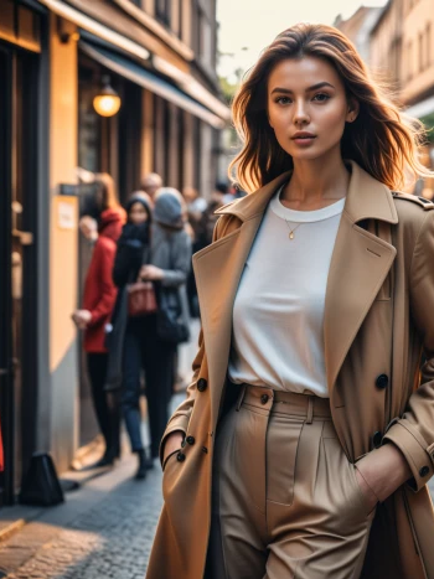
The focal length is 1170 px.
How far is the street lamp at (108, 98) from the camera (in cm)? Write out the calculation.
Endpoints: (106, 75), (106, 117)
True span ≈ 39.5 cm
Span in pixels = 117 - 75 = 42 px
Depth = focal length * true span / span in pixels = 1170 * 39.5 / 42 = 1100.4 cm
